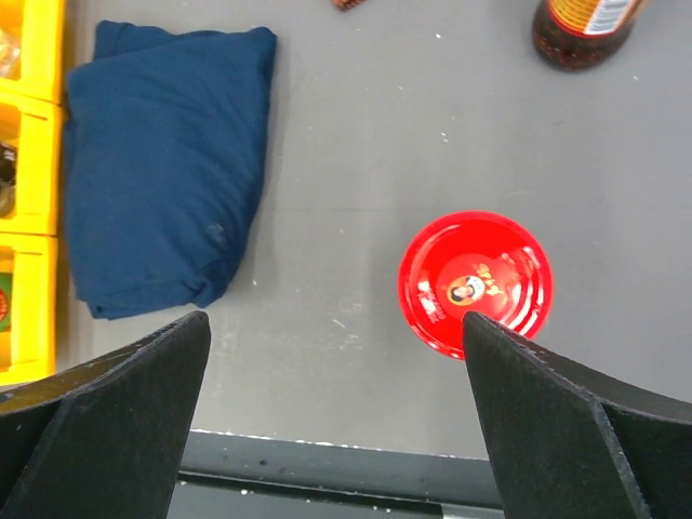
[request] How far does the camera sit from the spot at 564,83?
[reply] About 31.6 cm.
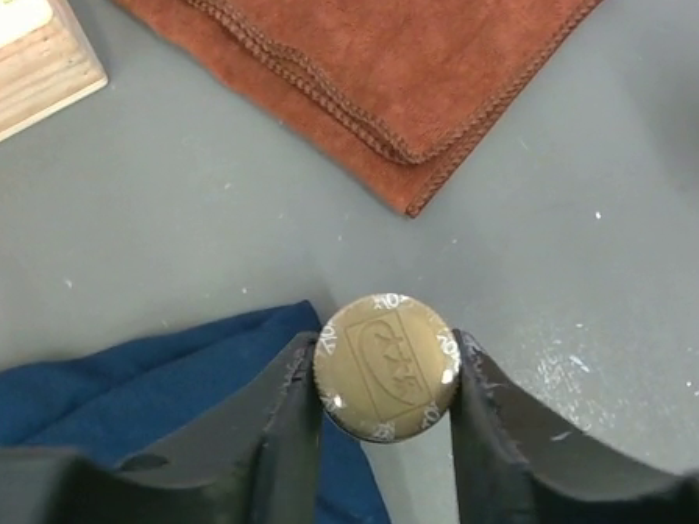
[request] How far does the camera sit from the spot at 598,17?
[reply] About 29.5 cm.
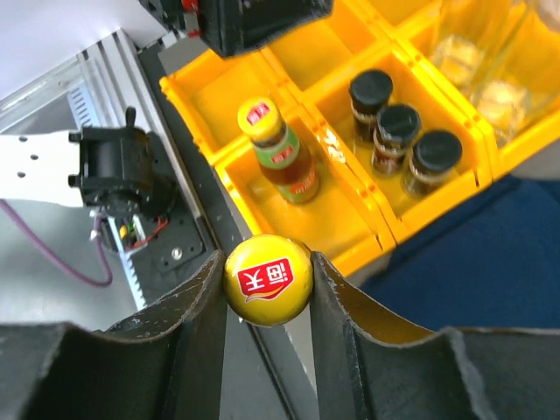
[request] How far does the camera sit from the spot at 377,159?
[reply] About 37.4 cm.
